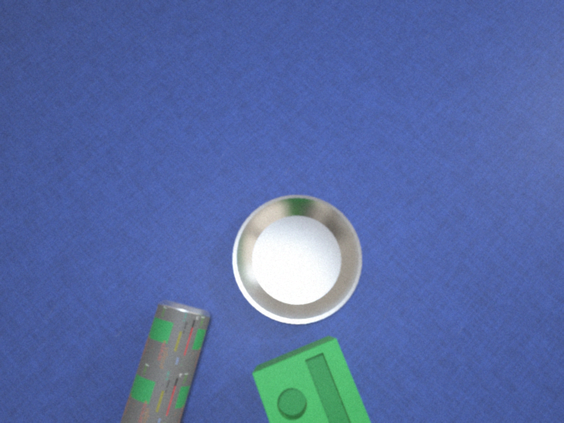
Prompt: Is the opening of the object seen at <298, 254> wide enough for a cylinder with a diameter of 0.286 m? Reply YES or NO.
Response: NO

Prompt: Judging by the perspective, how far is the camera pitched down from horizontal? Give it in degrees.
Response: Roughly 75°

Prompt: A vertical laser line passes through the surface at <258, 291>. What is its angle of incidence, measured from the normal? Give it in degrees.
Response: Roughly 39°

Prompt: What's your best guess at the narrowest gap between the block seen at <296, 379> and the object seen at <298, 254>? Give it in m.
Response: Roughly 0.019 m

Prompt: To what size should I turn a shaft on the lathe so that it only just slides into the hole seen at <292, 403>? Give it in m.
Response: Roughly 0.026 m

